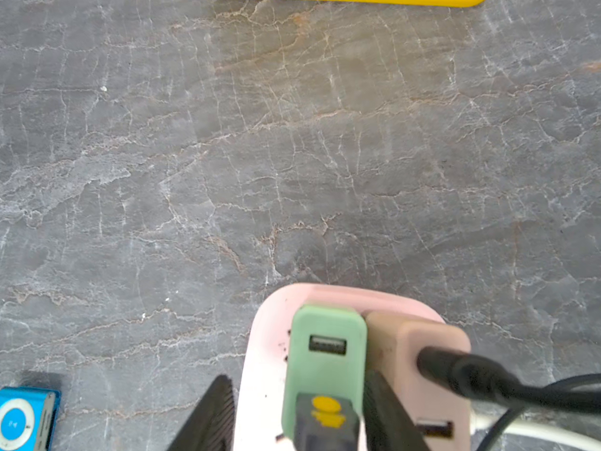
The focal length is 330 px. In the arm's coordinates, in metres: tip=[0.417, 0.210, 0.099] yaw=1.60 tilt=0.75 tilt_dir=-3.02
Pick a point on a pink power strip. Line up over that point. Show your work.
Pink power strip: pixel (258, 431)
Where the gripper would land: (294, 396)
Gap right in the image ~ -0.020 m
Gap up in the image ~ -0.023 m
Image right, in the arm's axes = (cos(yaw), sin(yaw)) = (cos(1.60), sin(1.60)) = (-0.029, 1.000)
Image up, in the arm's axes = (-sin(yaw), cos(yaw)) = (-1.000, -0.029)
Move = gap right * image right + gap up * image up = -0.020 * (-0.029, 1.000) + (-0.023) * (-1.000, -0.029) = (0.024, -0.019) m
New position = tip + move = (0.417, 0.210) + (0.024, -0.019) = (0.441, 0.191) m
Distance to move = sqrt(0.024**2 + (-0.019)**2) = 0.031 m
Lined up before moving (within 0.02 m)? 0.031 >= 0.02, so no
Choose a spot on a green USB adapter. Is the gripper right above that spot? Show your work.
Green USB adapter: pixel (324, 361)
Where the gripper would land: (294, 396)
Gap right in the image ~ 0.009 m
Gap up in the image ~ 0.010 m
Image right, in the arm's axes = (cos(yaw), sin(yaw)) = (cos(1.60), sin(1.60)) = (-0.029, 1.000)
Image up, in the arm's axes = (-sin(yaw), cos(yaw)) = (-1.000, -0.029)
Move = gap right * image right + gap up * image up = 0.009 * (-0.029, 1.000) + 0.010 * (-1.000, -0.029) = (-0.010, 0.009) m
New position = tip + move = (0.417, 0.210) + (-0.010, 0.009) = (0.407, 0.219) m
Distance to move = sqrt((-0.010)**2 + 0.009**2) = 0.013 m
Lined up (within 0.02 m)? 0.013 < 0.02, so yes
